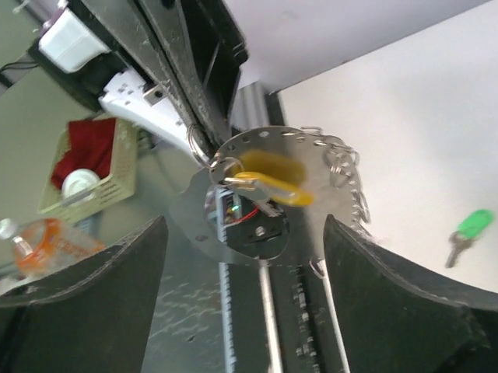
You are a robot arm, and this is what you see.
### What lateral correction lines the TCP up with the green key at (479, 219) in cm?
30.5 right

